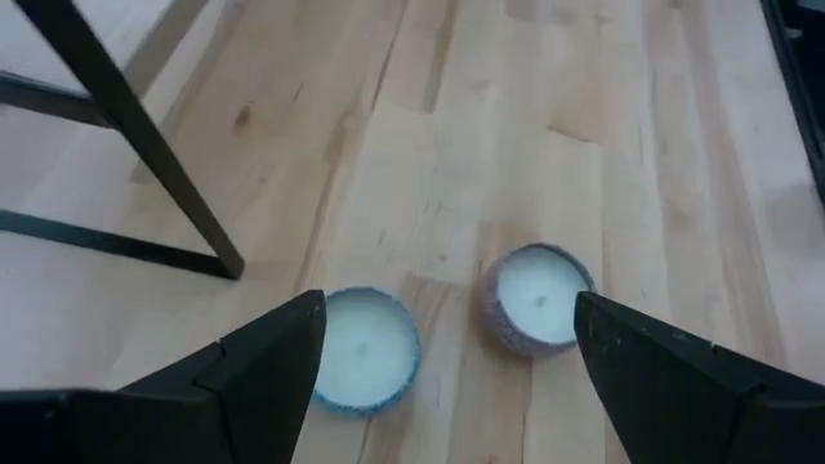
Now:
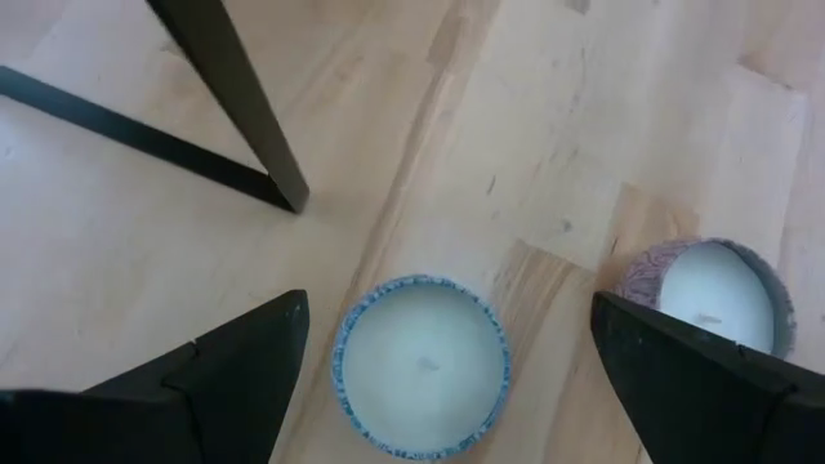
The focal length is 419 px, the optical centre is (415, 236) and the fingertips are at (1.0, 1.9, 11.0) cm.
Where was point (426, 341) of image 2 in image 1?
[361, 333]
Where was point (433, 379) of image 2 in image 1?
[369, 358]
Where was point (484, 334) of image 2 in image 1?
[401, 323]
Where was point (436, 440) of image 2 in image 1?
[373, 395]
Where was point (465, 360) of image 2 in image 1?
[390, 342]
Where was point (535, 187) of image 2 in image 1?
[415, 234]
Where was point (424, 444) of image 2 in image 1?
[365, 399]
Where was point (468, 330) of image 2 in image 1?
[389, 321]
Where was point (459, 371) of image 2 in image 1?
[386, 351]
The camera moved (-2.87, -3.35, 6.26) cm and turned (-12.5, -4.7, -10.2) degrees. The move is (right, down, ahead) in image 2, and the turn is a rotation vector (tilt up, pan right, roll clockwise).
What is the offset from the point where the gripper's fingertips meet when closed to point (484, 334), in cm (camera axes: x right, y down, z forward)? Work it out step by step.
Match in image 1: (401, 323)
Lens distortion: small
Without the rotation = (401, 323) rotated by (12.5, 4.7, 10.2) degrees = (428, 230)
Disparity in y = 230 − 334 = -104 px
Pixels from centre = 230 − 236 = -6 px
Depth = (focal length × move down − pixels from centre × move ahead) / disparity = (419 × (-3.35) − (-6) × 6.26) / (-104) = (-1403.65 − (-37.56)) / (-104) = -1366.09 / (-104) = 13.1 cm
Right of the camera = (x − centre x) × depth / focal length = (484 − 415) × 13.1 / 419 = 2.2 cm
Down from the camera = (y − centre y) × depth / focal length = (334 − 236) × 13.1 / 419 = 3.1 cm
From the fingertips = (right, down, depth) − fingertips = (2.2, 3.1, 13.1) − (1.0, 1.9, 11.0) = (1.2, 1.2, 2.1) cm
If I closed now, would that point be between the fingertips? no
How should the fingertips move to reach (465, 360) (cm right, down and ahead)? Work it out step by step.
Match in image 1: (390, 342)
Lens distortion: small
Without the rotation = (390, 342) rotated by (12.5, 4.7, 10.2) degrees = (415, 246)
Disparity in y = 246 − 360 = -114 px
Pixels from centre = 246 − 236 = 10 px
Depth = (focal length × move down − pixels from centre × move ahead) / disparity = (419 × (-3.35) − 10 × 6.26) / (-114) = (-1403.65 − 62.6) / (-114) = -1466.25 / (-114) = 12.9 cm
Right of the camera = (x − centre x) × depth / focal length = (465 − 415) × 12.9 / 419 = 1.5 cm
Down from the camera = (y − centre y) × depth / focal length = (360 − 236) × 12.9 / 419 = 3.8 cm
From the fingertips = (right, down, depth) − fingertips = (1.5, 3.8, 12.9) − (1.0, 1.9, 11.0) = (0.5, 1.9, 1.9) cm
If I closed now, would that point be between the fingertips? no
